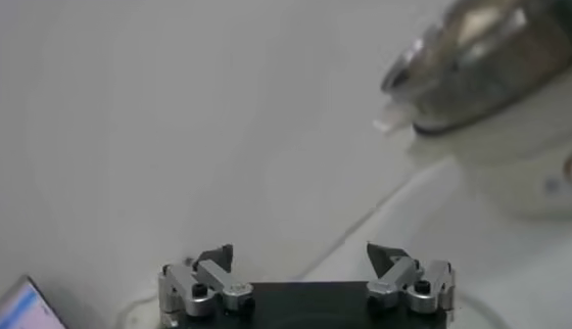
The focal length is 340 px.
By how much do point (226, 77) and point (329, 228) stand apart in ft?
1.30

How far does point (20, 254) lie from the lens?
29.88 inches

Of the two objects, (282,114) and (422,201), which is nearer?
(422,201)

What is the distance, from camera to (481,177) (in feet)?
1.23

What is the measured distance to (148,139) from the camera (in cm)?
71.5

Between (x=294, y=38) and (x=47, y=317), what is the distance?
0.83 m

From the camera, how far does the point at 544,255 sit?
1.105ft

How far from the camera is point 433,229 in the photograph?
52.8 cm

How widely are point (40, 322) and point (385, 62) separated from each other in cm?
95.5

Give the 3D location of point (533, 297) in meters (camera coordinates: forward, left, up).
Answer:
(0.314, -0.233, -0.125)

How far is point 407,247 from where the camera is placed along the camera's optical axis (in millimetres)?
549

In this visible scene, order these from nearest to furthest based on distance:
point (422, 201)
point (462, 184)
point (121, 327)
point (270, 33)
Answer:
point (462, 184) < point (422, 201) < point (270, 33) < point (121, 327)

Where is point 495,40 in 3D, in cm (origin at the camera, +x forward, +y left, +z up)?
(28.1, -17.3, 10.2)

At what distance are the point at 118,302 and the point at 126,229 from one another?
0.624ft

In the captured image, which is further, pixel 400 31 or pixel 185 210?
pixel 185 210

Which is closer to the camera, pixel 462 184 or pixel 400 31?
pixel 462 184

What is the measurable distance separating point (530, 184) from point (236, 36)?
1.828ft

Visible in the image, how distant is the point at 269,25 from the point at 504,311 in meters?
0.60

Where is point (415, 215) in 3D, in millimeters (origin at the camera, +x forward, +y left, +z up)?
(608, -232, -91)

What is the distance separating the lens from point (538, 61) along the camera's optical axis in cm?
27.5

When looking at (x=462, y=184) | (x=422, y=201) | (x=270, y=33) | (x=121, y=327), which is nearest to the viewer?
(x=462, y=184)

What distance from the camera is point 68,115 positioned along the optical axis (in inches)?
27.68

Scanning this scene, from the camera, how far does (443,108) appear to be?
0.34m
